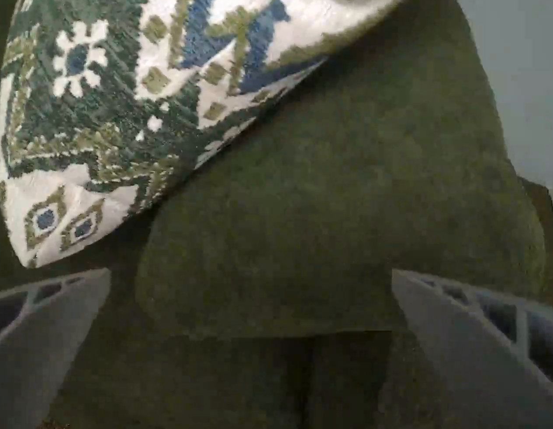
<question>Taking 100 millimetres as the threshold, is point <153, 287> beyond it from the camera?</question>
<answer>Yes</answer>
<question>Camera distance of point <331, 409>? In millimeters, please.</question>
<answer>366 millimetres</answer>
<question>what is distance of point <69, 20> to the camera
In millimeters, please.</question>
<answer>231 millimetres</answer>
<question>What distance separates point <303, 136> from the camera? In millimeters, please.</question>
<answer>295 millimetres</answer>
